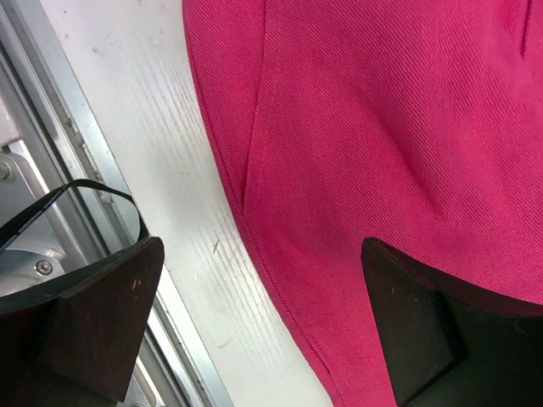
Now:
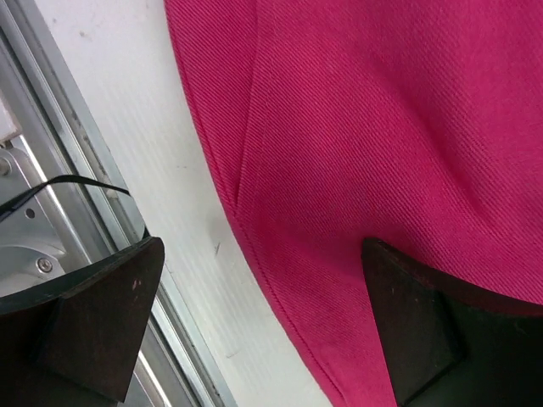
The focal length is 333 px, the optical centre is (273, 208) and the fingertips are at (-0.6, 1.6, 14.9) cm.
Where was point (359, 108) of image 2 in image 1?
[344, 128]
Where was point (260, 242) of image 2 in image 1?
[262, 238]
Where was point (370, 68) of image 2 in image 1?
[354, 97]
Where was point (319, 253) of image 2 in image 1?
[310, 246]
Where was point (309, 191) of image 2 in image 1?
[301, 194]
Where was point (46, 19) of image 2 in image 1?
[58, 34]
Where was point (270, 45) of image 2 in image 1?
[273, 74]
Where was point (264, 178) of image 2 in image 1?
[264, 183]
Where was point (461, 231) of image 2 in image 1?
[423, 224]
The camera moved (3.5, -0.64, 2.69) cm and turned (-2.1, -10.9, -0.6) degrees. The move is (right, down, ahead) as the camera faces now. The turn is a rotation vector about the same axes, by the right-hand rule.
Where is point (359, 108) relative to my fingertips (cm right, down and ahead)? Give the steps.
Match in image 1: (344, 128)
Lens distortion: small
Without the rotation = (344, 128) rotated by (2.1, 10.9, 0.6) degrees = (416, 111)
Shift in x = 416 − 359 = 57 px
Pixels from centre = 416 − 273 = 143 px
Depth = (focal length × move right − pixels from centre × move ahead) ÷ shift = (333 × 3.5 − 143 × 2.69) ÷ 57 = (1165.5 − 384.67) ÷ 57 = 780.83 ÷ 57 = 13.7 cm
Right of the camera = (x − centre x) × depth ÷ focal length = (359 − 273) × 13.7 ÷ 333 = 3.5 cm
Down from the camera = (y − centre y) × depth ÷ focal length = (108 − 208) × 13.7 ÷ 333 = -4.1 cm
Offset = (right, down, depth) − fingertips = (3.5, -4.1, 13.7) − (-0.6, 1.6, 14.9) = (4.1, -5.7, -1.2) cm
If I closed now, would that point be between the fingertips? no
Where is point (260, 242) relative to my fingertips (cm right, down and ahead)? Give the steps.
Match in image 1: (262, 238)
Lens distortion: small
Without the rotation = (262, 238) rotated by (2.1, 10.9, 0.6) degrees = (325, 226)
Shift in x = 325 − 260 = 65 px
Pixels from centre = 325 − 273 = 52 px
Depth = (focal length × move right − pixels from centre × move ahead) ÷ shift = (333 × 3.5 − 52 × 2.69) ÷ 65 = (1165.5 − 139.88) ÷ 65 = 1025.62 ÷ 65 = 15.8 cm
Right of the camera = (x − centre x) × depth ÷ focal length = (260 − 273) × 15.8 ÷ 333 = -0.6 cm
Down from the camera = (y − centre y) × depth ÷ focal length = (242 − 208) × 15.8 ÷ 333 = 1.6 cm
Offset = (right, down, depth) − fingertips = (-0.6, 1.6, 15.8) − (-0.6, 1.6, 14.9) = (0.0, 0.0, 0.9) cm
If I closed now, would that point be between the fingertips? maybe
